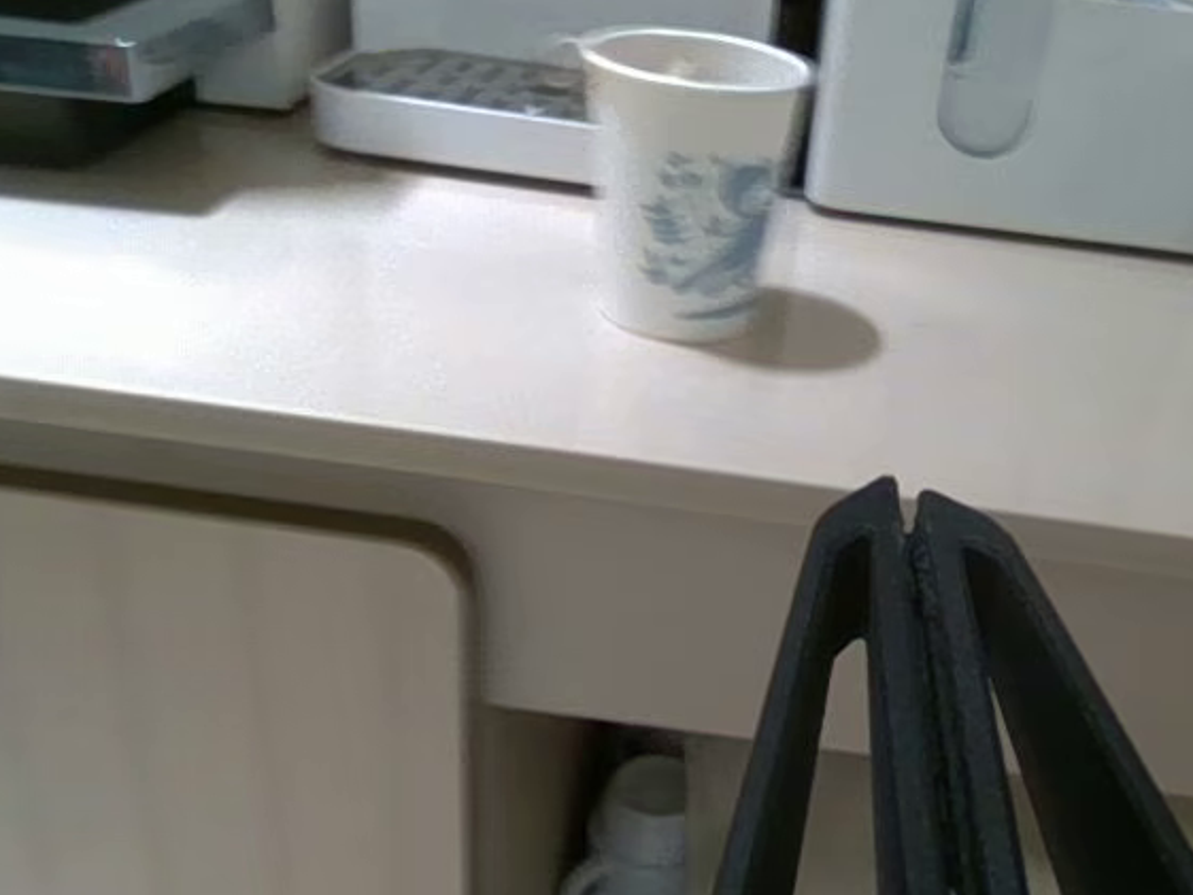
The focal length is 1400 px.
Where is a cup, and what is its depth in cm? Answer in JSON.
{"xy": [696, 94], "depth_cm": 42.3}
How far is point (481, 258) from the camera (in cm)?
52.2
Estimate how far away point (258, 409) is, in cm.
40.4
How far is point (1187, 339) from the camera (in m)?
0.54
